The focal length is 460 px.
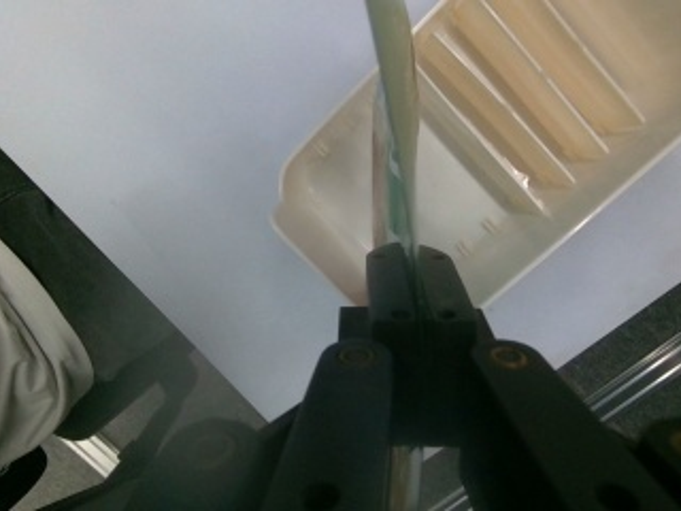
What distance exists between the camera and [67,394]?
1.778 ft

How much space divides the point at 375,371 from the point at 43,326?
0.539 m

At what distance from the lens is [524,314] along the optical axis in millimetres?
356

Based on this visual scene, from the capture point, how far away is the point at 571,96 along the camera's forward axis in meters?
0.299

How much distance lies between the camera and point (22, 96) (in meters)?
0.353

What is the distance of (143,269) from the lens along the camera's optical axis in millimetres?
379

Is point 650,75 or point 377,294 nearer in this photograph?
point 377,294

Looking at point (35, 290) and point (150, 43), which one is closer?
point (150, 43)

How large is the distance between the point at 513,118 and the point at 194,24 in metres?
0.227

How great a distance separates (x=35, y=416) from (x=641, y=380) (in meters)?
1.211

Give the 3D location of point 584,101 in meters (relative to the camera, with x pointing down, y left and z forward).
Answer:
(-0.102, -0.161, 0.295)

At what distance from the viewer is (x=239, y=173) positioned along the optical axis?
13.76 inches

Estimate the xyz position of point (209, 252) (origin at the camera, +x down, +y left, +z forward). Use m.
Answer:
(-0.003, 0.102, 0.369)

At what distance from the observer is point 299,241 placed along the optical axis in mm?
276

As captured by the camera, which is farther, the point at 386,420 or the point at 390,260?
the point at 390,260

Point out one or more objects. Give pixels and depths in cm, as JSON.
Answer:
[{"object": "ribbed cream tray", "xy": [596, 118], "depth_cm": 29.5}]

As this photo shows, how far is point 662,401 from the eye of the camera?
3.569 feet

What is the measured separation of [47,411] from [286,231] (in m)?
0.438
